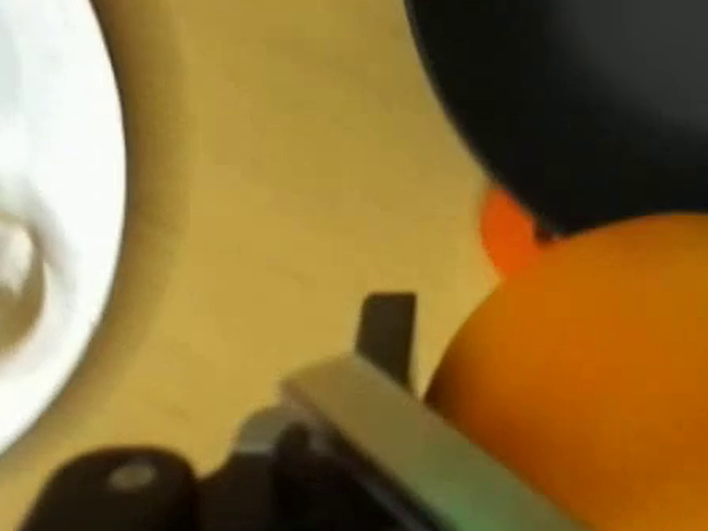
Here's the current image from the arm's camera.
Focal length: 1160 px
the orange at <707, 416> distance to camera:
125mm.
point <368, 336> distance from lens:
144mm.
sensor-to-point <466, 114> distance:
286mm.
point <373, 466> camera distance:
108mm.
